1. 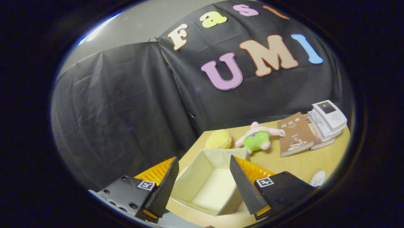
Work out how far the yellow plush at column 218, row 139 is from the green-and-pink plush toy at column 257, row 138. ~23.3 centimetres
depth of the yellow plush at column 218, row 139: ~58.5 centimetres
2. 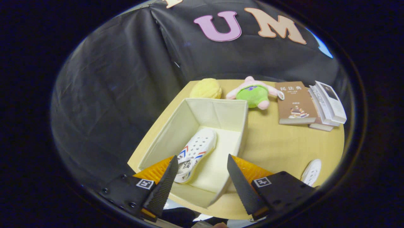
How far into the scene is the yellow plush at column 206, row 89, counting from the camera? ~49.5 centimetres
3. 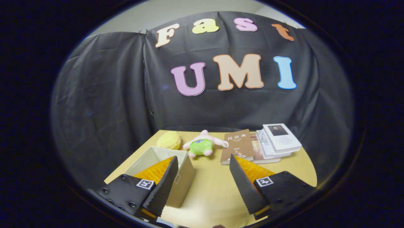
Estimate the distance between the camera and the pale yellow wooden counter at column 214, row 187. ~35.8 centimetres
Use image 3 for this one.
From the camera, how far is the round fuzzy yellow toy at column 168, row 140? ~63.1 centimetres
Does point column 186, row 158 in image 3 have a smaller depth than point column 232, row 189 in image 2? no
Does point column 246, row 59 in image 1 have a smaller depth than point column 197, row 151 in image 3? no
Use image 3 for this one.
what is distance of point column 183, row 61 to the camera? ~77.6 centimetres
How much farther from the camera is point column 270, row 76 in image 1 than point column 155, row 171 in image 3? 48.9 centimetres
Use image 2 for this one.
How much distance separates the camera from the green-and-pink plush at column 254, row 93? ~34.9 centimetres
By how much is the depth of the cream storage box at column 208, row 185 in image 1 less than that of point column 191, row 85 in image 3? 49.3 centimetres
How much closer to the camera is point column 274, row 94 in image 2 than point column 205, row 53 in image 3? 33.3 centimetres
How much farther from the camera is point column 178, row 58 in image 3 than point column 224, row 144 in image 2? 43.6 centimetres
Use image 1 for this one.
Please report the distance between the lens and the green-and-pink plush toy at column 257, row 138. ~41.6 centimetres
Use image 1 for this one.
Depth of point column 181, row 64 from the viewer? ~88.5 centimetres
